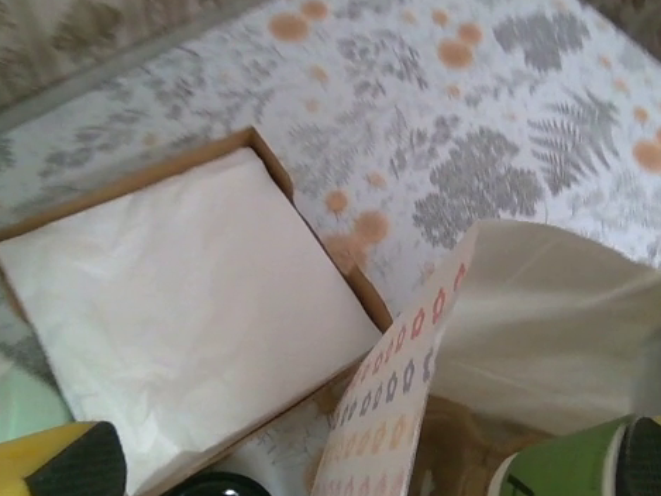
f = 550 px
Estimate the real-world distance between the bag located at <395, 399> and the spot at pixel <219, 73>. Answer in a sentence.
The straight-line distance between the bag located at <395, 399> and the spot at pixel <219, 73> is 41.6 cm.

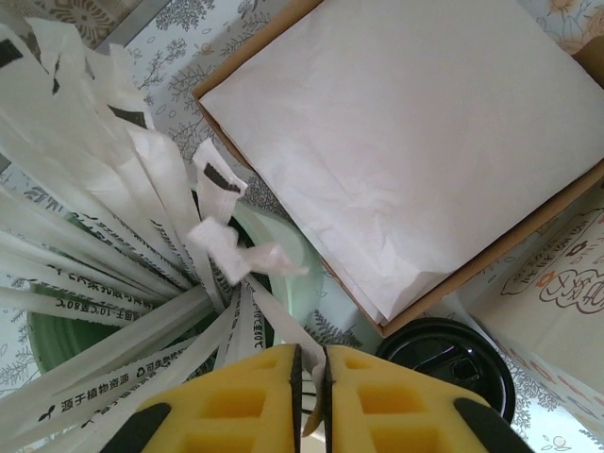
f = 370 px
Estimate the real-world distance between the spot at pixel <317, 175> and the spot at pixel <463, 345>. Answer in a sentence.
The straight-line distance between the spot at pixel <317, 175> and the spot at pixel <463, 345> is 15.3 cm.

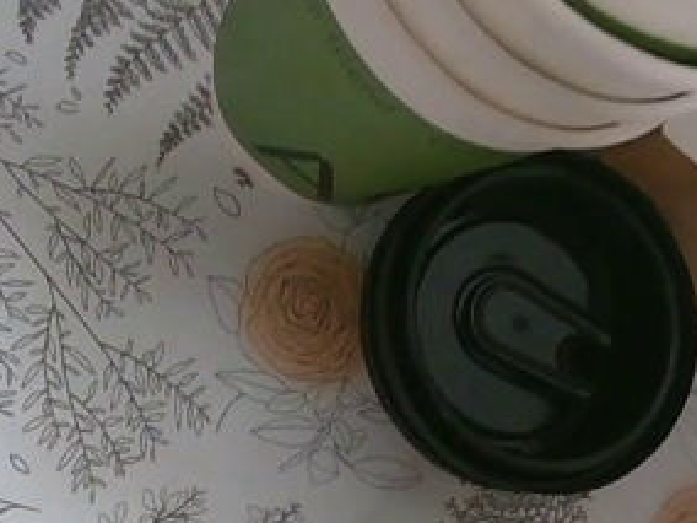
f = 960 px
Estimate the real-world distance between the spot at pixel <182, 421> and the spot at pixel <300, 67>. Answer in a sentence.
The straight-line distance between the spot at pixel <182, 421> and the spot at pixel <300, 67> is 9.7 cm.

